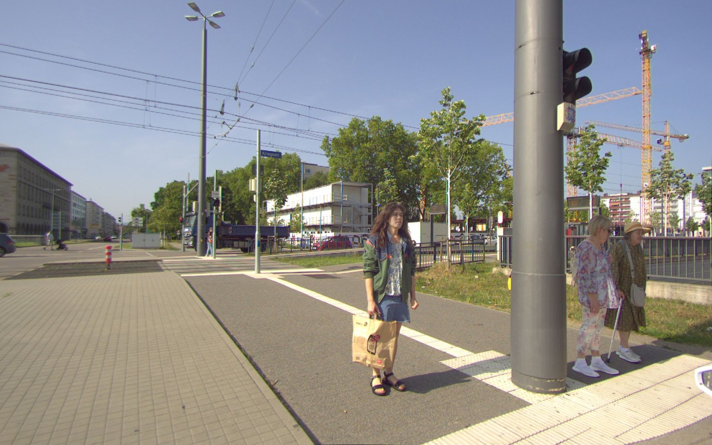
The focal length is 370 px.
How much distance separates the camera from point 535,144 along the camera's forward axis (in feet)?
11.2

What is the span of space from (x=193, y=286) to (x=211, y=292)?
1.03 metres

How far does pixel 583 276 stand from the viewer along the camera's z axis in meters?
3.83

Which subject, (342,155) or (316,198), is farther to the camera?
(342,155)

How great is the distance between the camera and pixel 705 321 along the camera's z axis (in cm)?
602

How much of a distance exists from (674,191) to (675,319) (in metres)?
21.7

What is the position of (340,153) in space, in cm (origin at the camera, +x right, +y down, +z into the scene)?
(-313, -1180, 6243)

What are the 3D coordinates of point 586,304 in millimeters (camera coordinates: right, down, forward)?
(2344, 788, 3764)

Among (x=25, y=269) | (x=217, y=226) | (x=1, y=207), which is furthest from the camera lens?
(x=1, y=207)

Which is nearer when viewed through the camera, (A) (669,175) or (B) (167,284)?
(B) (167,284)

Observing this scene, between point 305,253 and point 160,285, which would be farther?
point 305,253

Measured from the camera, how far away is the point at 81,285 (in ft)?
25.9

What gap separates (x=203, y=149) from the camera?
22.6 meters

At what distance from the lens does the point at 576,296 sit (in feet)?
12.7

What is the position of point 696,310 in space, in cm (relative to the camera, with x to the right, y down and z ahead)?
(632, 153, 684)

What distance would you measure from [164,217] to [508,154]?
161ft

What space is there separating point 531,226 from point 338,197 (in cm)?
4828

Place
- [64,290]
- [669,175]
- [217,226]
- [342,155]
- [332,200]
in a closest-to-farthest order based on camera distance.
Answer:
[64,290], [669,175], [217,226], [332,200], [342,155]

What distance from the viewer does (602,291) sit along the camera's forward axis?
385 centimetres

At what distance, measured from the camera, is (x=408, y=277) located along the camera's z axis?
3.46 metres

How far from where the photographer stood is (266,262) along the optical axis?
16.5 metres

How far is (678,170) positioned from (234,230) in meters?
31.3

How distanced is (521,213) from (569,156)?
17.5 m
